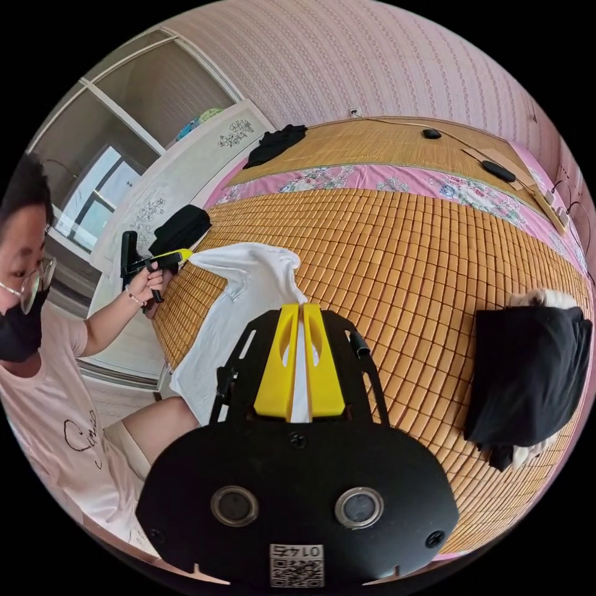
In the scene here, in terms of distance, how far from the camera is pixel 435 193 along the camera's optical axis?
0.371m

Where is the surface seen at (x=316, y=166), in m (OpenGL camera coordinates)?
(0.087, 0.662, -0.688)

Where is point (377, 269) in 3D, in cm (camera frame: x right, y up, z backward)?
(17.8, 7.6, -36.9)

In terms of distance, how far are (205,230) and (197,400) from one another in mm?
796

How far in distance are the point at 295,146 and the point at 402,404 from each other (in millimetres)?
1497

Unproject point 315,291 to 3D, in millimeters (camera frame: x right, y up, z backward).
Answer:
(39, 28, -422)

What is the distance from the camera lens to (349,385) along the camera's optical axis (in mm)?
65

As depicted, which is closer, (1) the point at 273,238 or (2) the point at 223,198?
(1) the point at 273,238

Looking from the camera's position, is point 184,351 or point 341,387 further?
point 184,351

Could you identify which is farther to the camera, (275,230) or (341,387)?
(275,230)

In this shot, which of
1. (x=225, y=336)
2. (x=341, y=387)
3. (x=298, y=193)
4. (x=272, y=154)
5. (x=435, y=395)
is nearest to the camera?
(x=341, y=387)

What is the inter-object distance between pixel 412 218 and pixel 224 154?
1575 mm

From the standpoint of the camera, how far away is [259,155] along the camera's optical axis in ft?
3.456

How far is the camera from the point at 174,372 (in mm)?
537

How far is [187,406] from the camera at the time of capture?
48.3 centimetres

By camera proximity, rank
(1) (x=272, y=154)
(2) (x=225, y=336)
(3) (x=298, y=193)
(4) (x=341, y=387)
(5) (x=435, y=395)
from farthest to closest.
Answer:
(1) (x=272, y=154) > (3) (x=298, y=193) > (2) (x=225, y=336) > (5) (x=435, y=395) > (4) (x=341, y=387)

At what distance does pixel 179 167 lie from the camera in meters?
0.904

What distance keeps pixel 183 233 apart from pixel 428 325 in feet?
3.303

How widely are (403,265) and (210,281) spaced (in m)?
0.662

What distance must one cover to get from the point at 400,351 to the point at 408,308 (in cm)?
8.8

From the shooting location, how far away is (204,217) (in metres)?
0.748

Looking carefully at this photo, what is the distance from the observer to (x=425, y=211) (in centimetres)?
36.4

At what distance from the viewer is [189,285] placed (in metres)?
0.722
